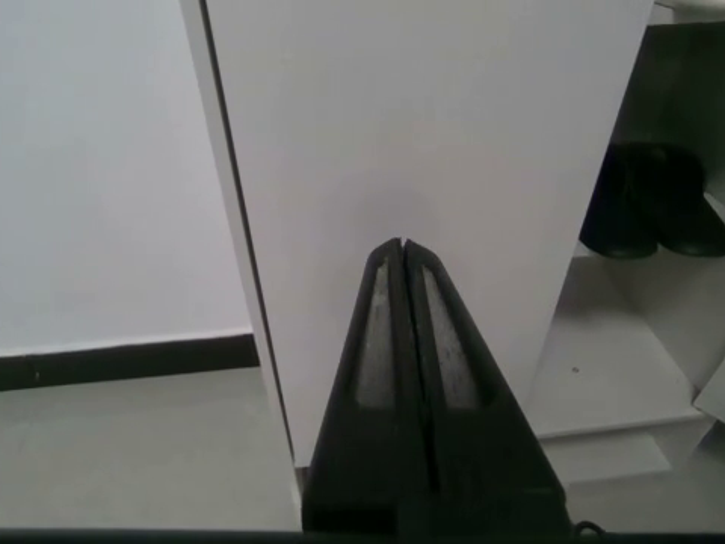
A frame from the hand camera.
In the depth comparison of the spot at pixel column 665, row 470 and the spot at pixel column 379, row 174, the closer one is the spot at pixel column 379, row 174.
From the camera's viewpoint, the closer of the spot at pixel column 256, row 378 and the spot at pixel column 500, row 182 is the spot at pixel column 500, row 182.
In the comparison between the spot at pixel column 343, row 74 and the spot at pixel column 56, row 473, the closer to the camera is the spot at pixel column 343, row 74.
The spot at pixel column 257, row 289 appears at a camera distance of 343 millimeters.
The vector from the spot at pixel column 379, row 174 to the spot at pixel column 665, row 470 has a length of 618 millimeters.
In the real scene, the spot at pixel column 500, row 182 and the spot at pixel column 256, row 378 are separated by 575 millimeters, point to point.
